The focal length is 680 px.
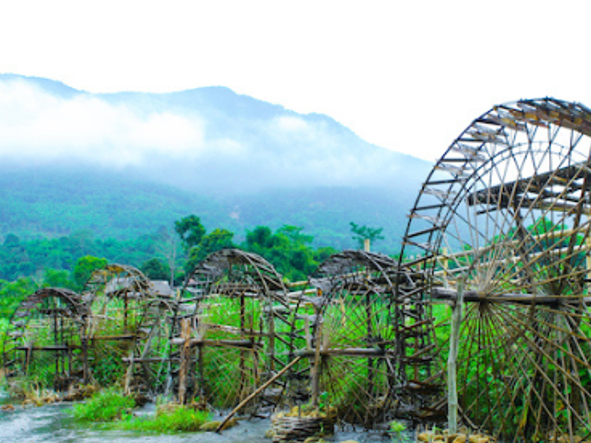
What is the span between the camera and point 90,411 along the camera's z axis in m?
21.9

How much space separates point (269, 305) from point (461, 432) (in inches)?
326

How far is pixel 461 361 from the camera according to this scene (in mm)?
13983

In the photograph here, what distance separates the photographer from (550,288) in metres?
11.5

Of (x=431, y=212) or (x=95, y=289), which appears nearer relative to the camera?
(x=431, y=212)

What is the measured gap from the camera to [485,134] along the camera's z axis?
42.9 feet

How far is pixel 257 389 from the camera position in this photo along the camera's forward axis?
17.4 m

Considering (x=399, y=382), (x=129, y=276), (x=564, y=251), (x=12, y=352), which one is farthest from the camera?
(x=12, y=352)

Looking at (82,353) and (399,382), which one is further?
(82,353)

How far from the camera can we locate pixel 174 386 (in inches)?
955

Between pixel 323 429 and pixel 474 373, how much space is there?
3836mm

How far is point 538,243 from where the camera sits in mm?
11868

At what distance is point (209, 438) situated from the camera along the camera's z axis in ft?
56.0

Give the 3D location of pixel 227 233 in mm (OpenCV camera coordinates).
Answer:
(-4783, 868, 50524)

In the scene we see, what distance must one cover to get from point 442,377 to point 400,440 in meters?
2.13

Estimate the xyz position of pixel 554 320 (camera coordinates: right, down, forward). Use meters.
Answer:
(4.53, 1.74, 11.49)

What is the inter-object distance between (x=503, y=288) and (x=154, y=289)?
16060mm

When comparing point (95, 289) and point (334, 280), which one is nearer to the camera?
point (334, 280)

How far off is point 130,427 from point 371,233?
3401 centimetres

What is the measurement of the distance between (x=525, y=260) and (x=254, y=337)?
986 cm

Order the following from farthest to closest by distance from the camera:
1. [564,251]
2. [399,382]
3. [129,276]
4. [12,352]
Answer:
[12,352], [129,276], [399,382], [564,251]

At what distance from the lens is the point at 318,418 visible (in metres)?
16.0

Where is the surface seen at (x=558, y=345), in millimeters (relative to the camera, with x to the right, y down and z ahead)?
(4354, 2075, 10900)
